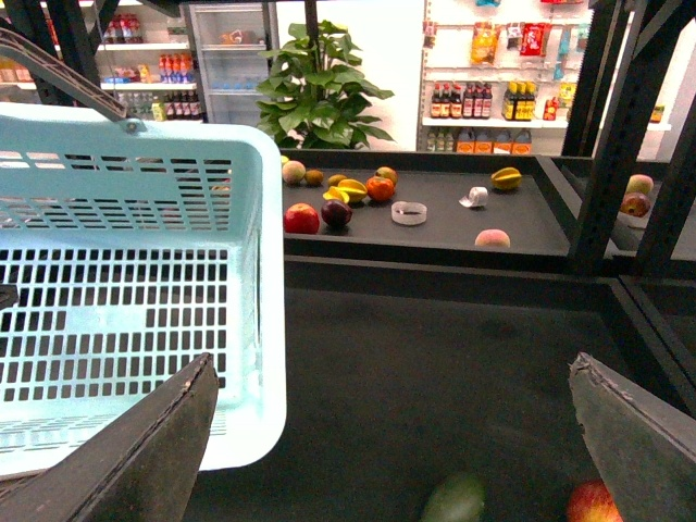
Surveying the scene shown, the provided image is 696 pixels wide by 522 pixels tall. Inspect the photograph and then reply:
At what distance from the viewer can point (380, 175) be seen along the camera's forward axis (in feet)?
4.42

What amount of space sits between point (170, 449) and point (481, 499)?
0.49 meters

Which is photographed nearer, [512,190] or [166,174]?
[166,174]

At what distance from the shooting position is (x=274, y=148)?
1.230ft

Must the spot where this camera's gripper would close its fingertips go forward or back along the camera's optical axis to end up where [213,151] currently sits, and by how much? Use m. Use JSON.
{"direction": "forward", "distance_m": 0.269}

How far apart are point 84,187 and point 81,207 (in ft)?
0.14

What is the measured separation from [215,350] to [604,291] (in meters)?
0.70

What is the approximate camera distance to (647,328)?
68.4cm

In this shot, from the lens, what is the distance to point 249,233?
1.626ft

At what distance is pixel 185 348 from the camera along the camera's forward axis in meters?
0.50

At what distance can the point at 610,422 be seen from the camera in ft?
0.28

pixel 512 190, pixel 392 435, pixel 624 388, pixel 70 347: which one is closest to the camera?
pixel 624 388

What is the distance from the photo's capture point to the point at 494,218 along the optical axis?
1.18 meters

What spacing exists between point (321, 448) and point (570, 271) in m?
0.60

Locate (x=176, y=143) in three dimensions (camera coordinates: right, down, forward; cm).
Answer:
(-14.3, -10.2, 35.9)

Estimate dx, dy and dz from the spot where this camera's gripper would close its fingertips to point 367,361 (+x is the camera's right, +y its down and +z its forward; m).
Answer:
(0.022, 0.138, 0.624)

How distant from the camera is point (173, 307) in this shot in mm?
496

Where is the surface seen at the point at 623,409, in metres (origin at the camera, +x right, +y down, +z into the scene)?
(0.052, 0.027, 0.081)

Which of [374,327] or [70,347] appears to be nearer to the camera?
[70,347]

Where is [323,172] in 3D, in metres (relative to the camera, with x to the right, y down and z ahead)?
(-0.091, -0.334, 1.548)

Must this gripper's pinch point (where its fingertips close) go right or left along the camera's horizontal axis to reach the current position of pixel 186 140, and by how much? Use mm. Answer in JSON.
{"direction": "left", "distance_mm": 143}

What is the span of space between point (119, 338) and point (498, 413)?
51.2 centimetres

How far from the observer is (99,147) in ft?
1.16

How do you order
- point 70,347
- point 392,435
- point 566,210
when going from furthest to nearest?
point 566,210 > point 392,435 > point 70,347

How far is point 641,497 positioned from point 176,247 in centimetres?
51.7

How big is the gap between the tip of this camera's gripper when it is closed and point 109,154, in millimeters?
353

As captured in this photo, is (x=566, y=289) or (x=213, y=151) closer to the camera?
(x=213, y=151)
